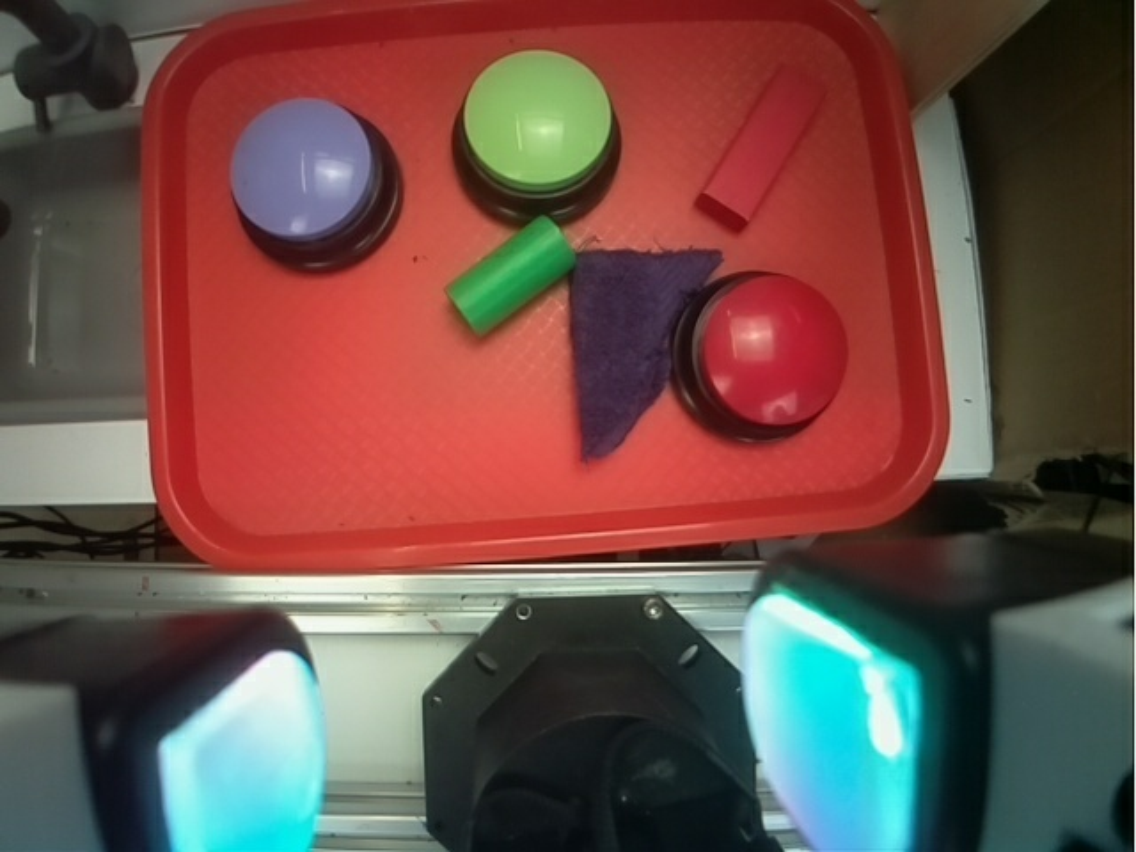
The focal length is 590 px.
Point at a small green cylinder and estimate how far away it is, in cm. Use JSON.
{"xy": [508, 274], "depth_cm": 27.6}
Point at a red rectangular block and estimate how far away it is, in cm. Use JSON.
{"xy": [758, 149], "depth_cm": 29.6}
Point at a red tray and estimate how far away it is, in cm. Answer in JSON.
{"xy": [354, 481], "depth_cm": 29.7}
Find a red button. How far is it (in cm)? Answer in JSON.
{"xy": [767, 352], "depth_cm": 27.1}
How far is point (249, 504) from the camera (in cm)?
29.6
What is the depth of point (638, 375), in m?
0.281
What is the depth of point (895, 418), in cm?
31.1
